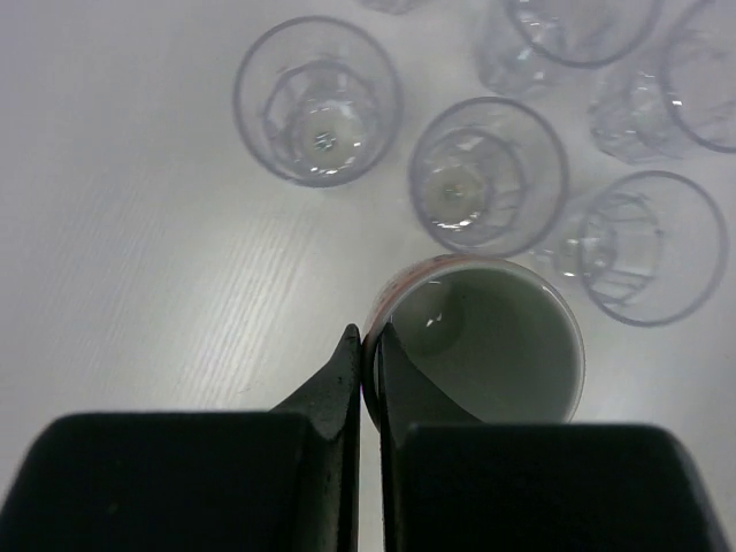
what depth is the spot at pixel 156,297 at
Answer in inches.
12.3

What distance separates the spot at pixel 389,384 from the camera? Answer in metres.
0.094

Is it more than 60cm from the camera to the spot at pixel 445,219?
No

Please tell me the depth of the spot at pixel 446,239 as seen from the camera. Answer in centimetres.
32.1

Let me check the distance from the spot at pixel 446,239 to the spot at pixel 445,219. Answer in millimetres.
15

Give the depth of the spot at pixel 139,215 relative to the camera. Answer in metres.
0.308

